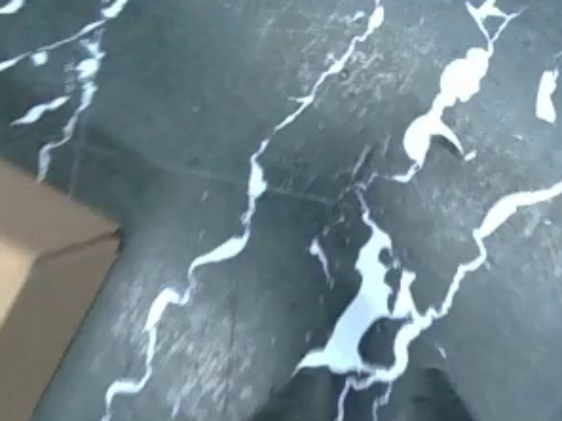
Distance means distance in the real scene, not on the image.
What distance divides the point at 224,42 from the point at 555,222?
85 millimetres

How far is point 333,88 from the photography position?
0.615 feet

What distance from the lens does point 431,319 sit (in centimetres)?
18.9

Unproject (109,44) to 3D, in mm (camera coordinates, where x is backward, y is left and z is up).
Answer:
(-191, 36, 36)

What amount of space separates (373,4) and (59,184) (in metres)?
0.08

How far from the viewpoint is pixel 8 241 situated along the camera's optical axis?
0.479ft

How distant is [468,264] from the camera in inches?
7.39

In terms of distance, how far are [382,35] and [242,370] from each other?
0.08 meters

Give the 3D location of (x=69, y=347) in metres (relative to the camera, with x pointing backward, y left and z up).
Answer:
(-0.196, 0.048, -0.032)

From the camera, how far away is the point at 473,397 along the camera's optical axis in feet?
0.62

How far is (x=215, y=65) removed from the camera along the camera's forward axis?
19.0 cm

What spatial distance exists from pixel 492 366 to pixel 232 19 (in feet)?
0.32

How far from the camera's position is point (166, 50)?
0.19 meters

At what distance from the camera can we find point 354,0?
18.6 centimetres

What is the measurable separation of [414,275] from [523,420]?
4.4 cm

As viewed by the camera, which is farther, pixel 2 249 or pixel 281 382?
pixel 281 382

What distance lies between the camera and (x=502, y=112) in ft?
0.60

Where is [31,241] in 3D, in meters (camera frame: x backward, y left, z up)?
(-0.151, 0.042, -0.006)
